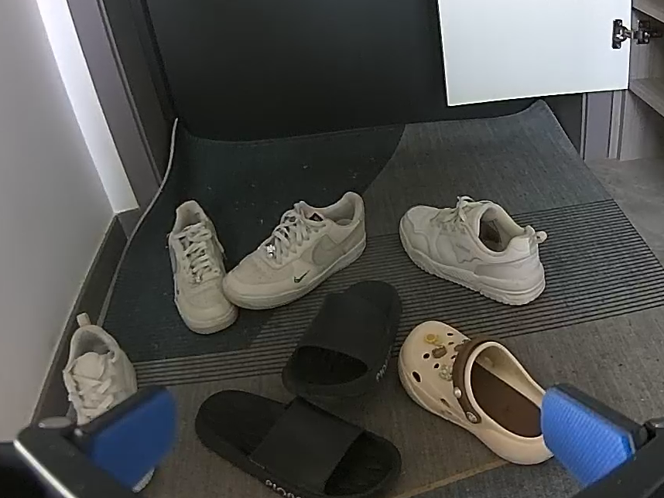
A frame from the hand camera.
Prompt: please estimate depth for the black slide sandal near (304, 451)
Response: ~64.6 centimetres

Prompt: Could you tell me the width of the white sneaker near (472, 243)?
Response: ~14.2 centimetres

